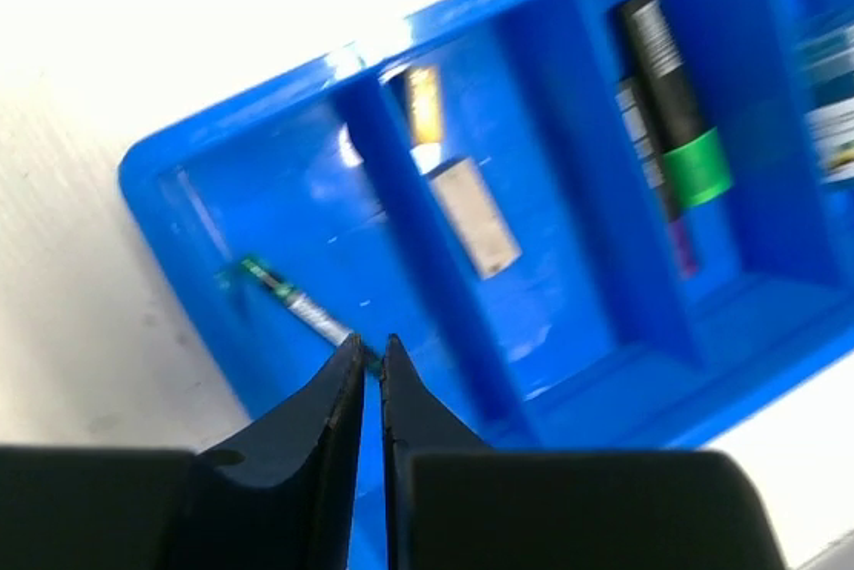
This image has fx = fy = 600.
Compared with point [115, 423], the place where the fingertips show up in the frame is higher.
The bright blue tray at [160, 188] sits 17.7 cm from the camera.
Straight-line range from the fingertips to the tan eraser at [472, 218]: 13.7 cm.
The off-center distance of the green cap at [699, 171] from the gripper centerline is 15.2 cm to the right.
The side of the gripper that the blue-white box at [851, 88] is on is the right.
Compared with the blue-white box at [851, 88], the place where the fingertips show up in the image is lower.
